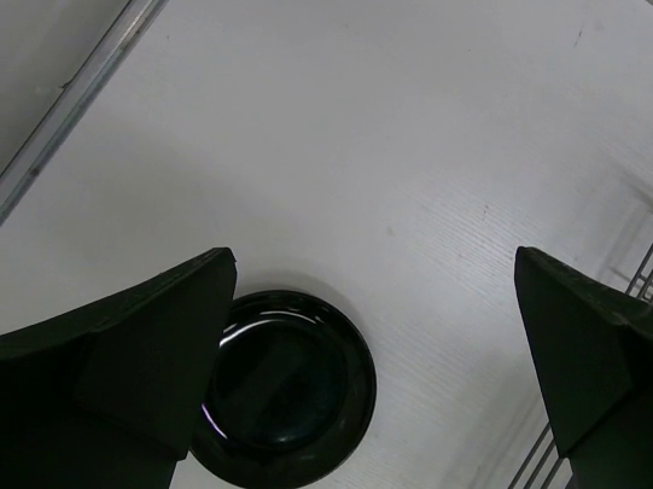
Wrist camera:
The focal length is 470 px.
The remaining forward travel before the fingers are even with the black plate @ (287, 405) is 2.8 cm.
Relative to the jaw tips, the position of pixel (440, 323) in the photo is lower.
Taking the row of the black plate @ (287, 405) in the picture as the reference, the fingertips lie above it.
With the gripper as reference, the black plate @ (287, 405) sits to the left.
